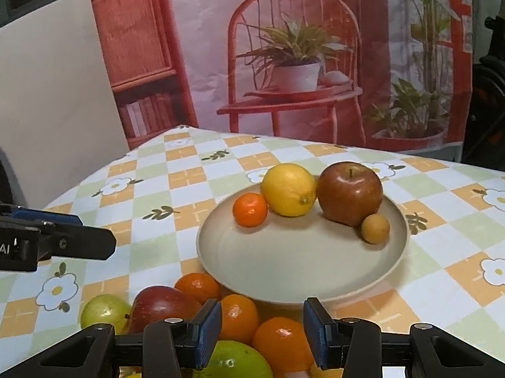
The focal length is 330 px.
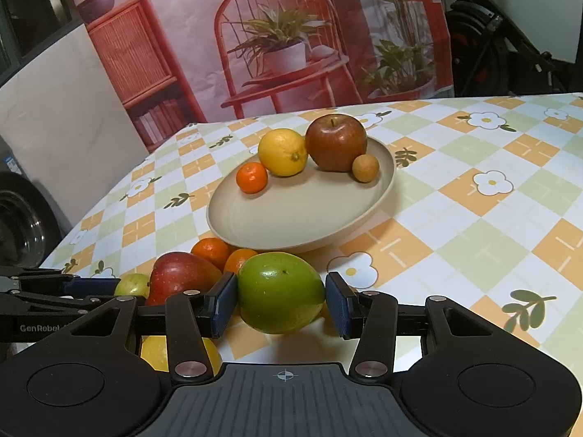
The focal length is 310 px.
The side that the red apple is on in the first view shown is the right.
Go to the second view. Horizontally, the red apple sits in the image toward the left.
